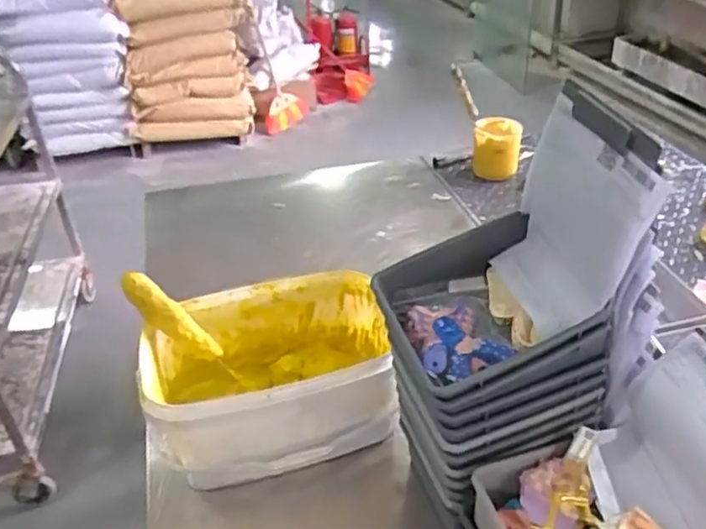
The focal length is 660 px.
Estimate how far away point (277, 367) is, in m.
0.736
